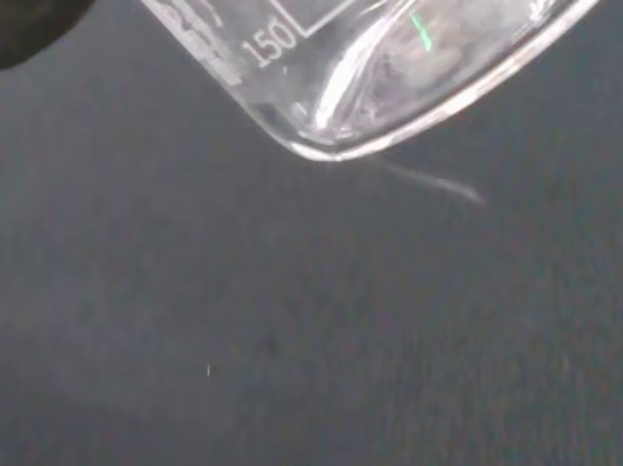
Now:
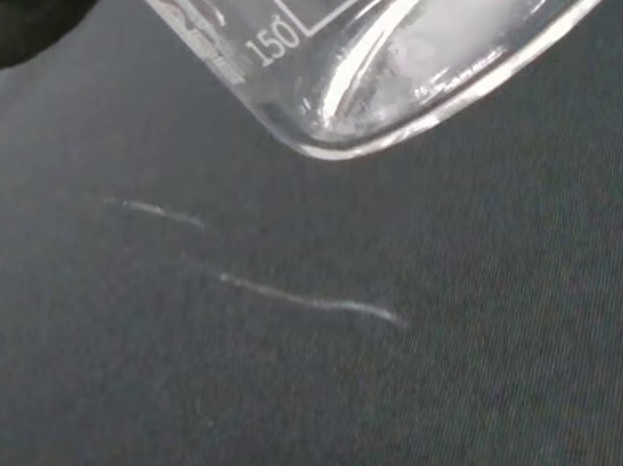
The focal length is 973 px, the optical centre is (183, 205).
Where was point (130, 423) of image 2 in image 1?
[267, 224]
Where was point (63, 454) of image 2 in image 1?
[210, 235]
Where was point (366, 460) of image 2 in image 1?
[461, 275]
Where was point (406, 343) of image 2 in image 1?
[489, 211]
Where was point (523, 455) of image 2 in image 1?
[571, 288]
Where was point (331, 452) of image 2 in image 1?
[434, 267]
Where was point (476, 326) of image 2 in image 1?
[541, 209]
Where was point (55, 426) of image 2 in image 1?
[198, 216]
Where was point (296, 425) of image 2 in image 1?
[406, 247]
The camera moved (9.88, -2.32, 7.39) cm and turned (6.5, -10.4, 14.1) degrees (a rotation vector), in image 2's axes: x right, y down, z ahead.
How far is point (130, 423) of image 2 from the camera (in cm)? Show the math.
Match in image 1: (267, 224)
Lens distortion: small
Corrected for the turn = (267, 224) rotated by (-6.5, 10.4, -14.1) degrees = (466, 292)
Shift in x = 466 - 130 = 336 px
Pixels from centre = 466 - 183 = 283 px
Depth = (focal length * move right - pixels from centre * move ahead) / shift = (973 * 9.88 - 283 * 7.39) / 336 = (9613.24 - 2091.37) / 336 = 7521.87 / 336 = 22.4 cm
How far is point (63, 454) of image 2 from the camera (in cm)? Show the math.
Match in image 1: (210, 235)
Lens distortion: small
Corrected for the turn = (210, 235) rotated by (-6.5, 10.4, -14.1) degrees = (410, 318)
Shift in x = 410 - 63 = 347 px
Pixels from centre = 410 - 183 = 227 px
Depth = (focal length * move right - pixels from centre * move ahead) / shift = (973 * 9.88 - 227 * 7.39) / 347 = (9613.24 - 1677.53) / 347 = 7935.71 / 347 = 22.9 cm
